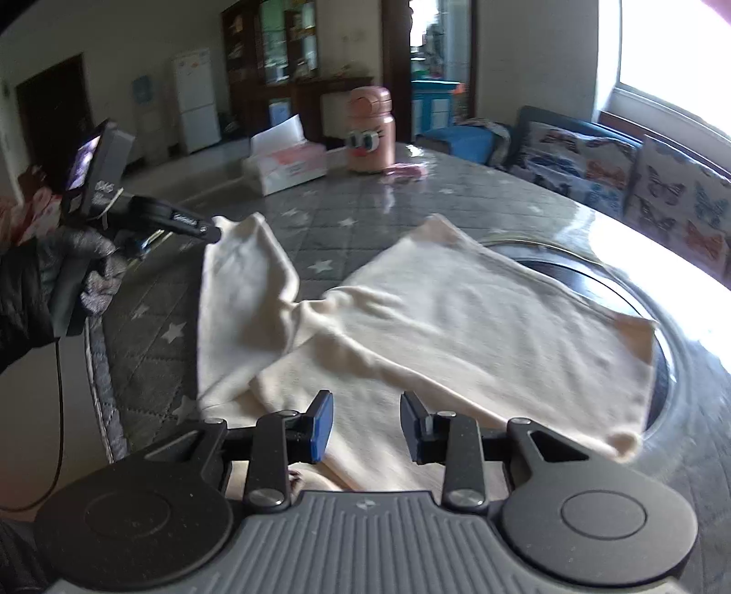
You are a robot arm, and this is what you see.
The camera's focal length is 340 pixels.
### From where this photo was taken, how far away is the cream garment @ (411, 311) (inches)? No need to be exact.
11 in

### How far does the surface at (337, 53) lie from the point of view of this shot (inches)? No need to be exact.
93 in

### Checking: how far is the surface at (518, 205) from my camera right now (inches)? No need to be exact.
18 in

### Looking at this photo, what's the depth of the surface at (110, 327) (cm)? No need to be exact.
29 cm

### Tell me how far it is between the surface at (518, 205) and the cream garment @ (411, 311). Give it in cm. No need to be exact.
31 cm

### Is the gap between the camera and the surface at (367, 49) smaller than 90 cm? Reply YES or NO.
NO

